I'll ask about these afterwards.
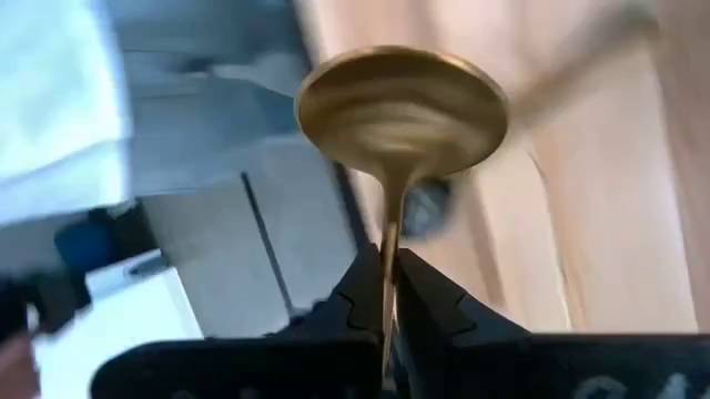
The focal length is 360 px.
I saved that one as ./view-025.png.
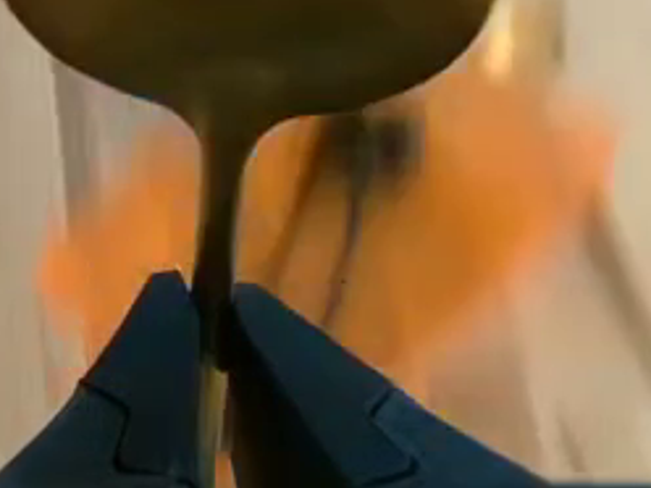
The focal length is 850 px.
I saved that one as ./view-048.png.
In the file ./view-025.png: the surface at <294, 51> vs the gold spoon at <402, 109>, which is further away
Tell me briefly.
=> The surface at <294, 51> is the farther one.
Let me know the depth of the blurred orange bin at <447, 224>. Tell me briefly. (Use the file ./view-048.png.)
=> It's 38.1 cm away.
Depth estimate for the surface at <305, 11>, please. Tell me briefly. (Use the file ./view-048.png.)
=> 9.2 cm, roughly.
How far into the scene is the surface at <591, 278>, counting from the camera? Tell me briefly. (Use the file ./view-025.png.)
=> 18.7 cm, roughly.
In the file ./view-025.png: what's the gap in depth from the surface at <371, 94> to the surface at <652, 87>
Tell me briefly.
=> 5.8 cm more distance.
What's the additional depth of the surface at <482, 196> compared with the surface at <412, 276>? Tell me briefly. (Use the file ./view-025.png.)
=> Looks like 12.8 cm.
